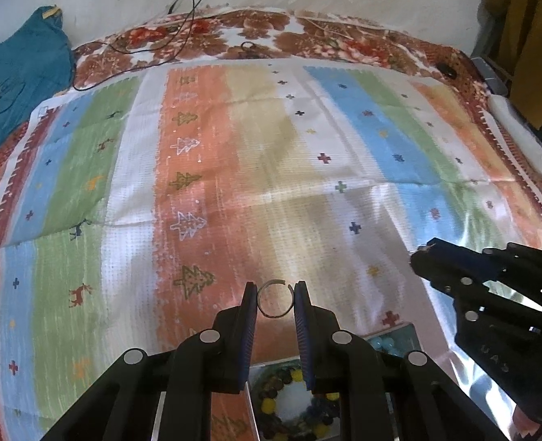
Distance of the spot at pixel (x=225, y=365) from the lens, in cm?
6.7 centimetres
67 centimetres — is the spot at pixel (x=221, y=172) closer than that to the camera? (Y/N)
Y
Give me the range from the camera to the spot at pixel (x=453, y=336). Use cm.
20.9 centimetres
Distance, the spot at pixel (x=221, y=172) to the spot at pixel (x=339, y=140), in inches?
7.4 inches
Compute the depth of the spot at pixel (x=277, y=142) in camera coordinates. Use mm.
350 millimetres
